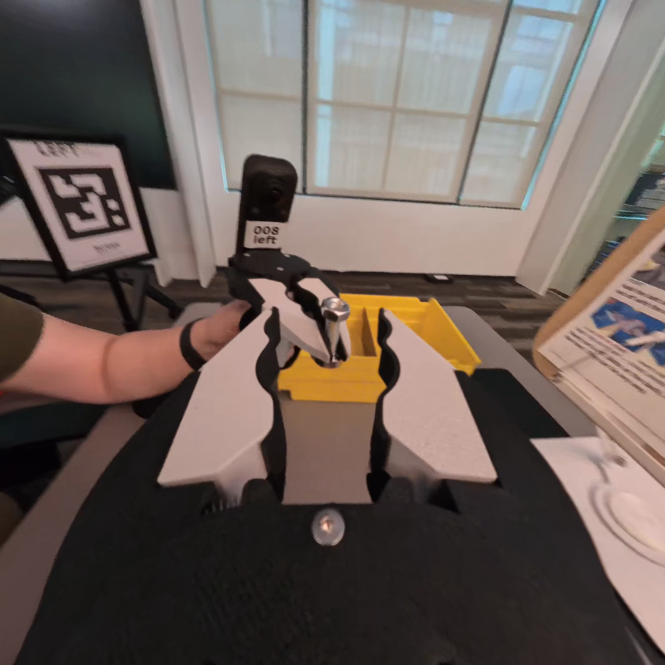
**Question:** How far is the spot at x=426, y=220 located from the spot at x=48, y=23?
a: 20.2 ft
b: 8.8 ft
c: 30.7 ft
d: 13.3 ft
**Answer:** b: 8.8 ft

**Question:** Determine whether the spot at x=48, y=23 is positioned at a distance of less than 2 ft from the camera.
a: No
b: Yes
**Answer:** a: No

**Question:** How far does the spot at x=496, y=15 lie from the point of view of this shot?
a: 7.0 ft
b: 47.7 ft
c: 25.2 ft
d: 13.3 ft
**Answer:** a: 7.0 ft

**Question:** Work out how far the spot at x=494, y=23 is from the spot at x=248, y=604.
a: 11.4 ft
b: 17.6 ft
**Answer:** a: 11.4 ft

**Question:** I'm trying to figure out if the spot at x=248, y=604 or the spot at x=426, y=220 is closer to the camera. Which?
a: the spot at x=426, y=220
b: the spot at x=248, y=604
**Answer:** b: the spot at x=248, y=604

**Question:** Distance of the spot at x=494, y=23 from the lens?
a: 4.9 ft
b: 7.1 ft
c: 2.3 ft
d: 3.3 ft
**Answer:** b: 7.1 ft

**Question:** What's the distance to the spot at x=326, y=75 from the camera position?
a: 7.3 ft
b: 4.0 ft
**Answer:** a: 7.3 ft

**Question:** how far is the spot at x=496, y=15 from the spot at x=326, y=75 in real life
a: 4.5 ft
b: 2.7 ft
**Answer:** a: 4.5 ft

